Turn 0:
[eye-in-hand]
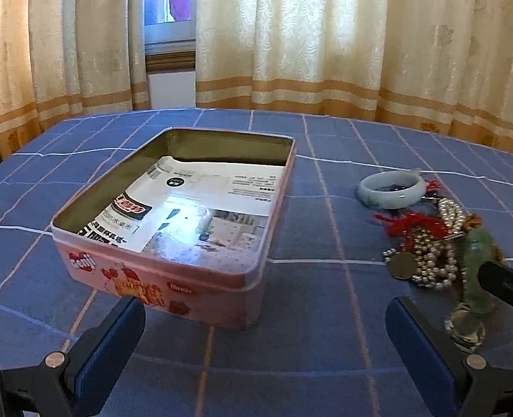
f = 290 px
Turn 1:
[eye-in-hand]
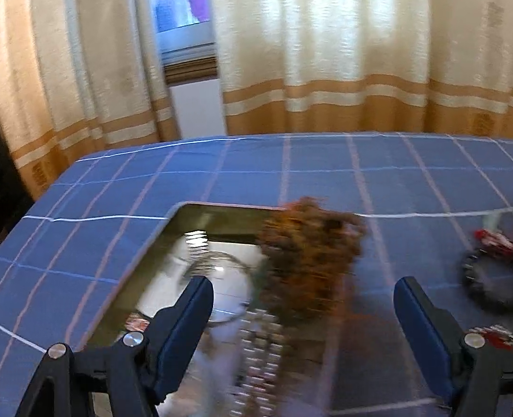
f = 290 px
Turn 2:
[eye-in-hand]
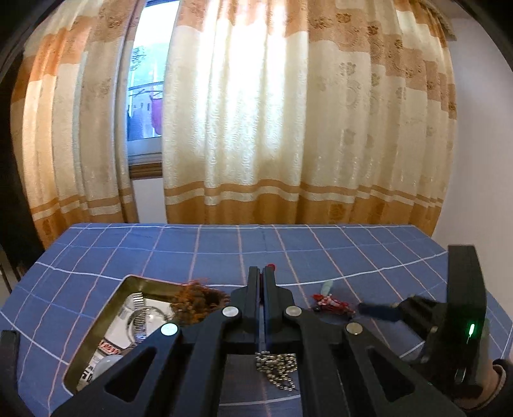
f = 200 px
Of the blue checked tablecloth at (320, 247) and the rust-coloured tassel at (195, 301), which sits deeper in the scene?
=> The blue checked tablecloth is more distant.
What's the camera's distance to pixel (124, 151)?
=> 63.1 centimeters or so.
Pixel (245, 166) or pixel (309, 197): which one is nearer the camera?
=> Pixel (245, 166) is nearer.
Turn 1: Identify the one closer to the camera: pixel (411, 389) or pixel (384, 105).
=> Pixel (411, 389) is the nearer one.
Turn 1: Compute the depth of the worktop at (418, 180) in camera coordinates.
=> The worktop at (418, 180) sits about 30.4 centimeters away.
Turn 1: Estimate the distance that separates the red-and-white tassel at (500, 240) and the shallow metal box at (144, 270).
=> I get 30.3 centimeters.
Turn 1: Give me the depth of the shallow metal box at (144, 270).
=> About 21.0 centimeters.
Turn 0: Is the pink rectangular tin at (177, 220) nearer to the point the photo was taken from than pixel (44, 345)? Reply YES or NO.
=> NO
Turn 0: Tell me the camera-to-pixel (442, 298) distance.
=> Its depth is about 17.5 centimeters.
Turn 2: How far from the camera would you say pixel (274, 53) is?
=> Approximately 55.9 centimeters.
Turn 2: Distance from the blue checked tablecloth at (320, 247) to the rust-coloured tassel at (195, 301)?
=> ~30.2 centimeters
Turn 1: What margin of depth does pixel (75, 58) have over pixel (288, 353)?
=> 45.1 centimeters behind.
